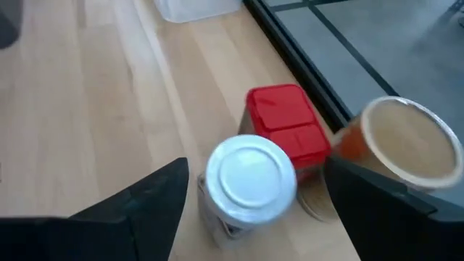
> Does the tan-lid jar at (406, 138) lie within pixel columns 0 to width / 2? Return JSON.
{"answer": "no"}
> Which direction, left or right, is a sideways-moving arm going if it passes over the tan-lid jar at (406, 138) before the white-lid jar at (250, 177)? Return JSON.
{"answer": "left"}
